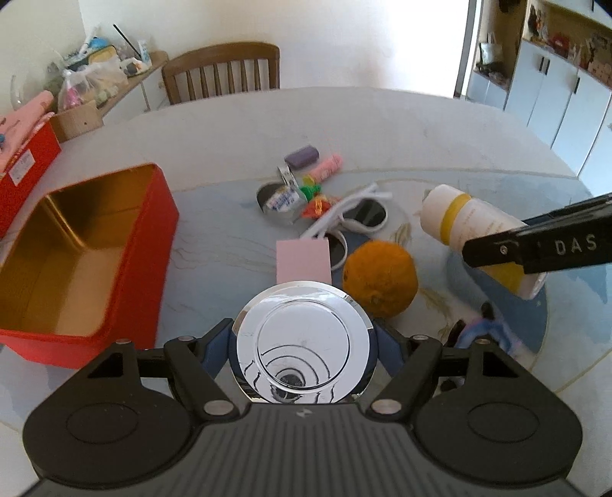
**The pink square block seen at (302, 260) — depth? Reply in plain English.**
From where the picture was taken, the pink square block seen at (302, 260) is about 220 mm away.

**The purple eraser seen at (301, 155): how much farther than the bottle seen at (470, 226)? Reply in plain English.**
The purple eraser seen at (301, 155) is more remote from the camera than the bottle seen at (470, 226) by 151 mm.

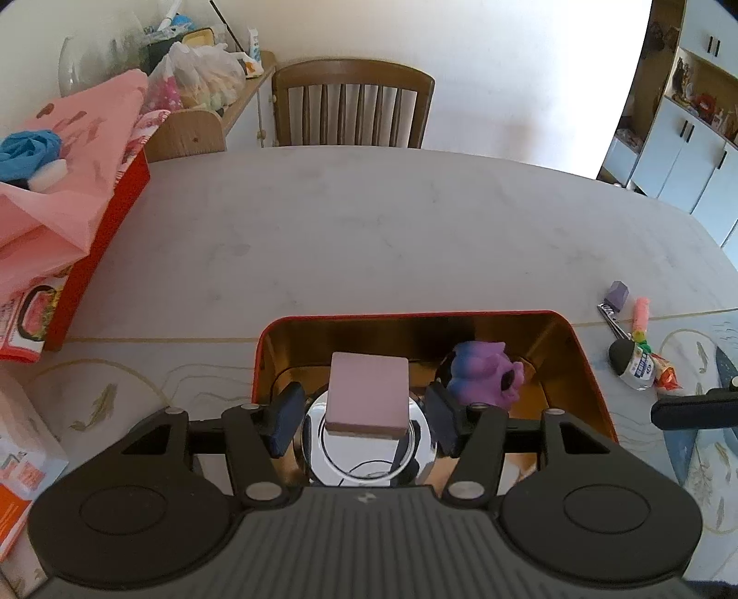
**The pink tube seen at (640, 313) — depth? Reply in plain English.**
From where the picture was taken, the pink tube seen at (640, 313) is about 267 mm away.

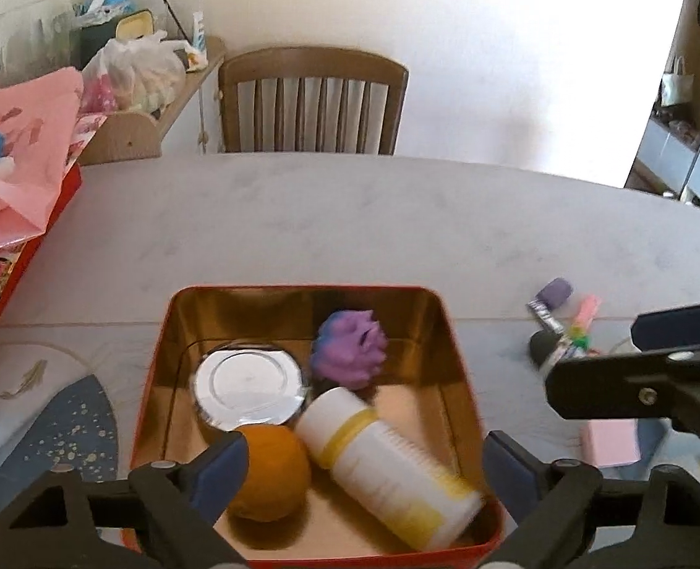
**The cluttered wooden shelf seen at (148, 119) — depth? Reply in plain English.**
From where the picture was taken, the cluttered wooden shelf seen at (148, 119) is about 558 mm away.

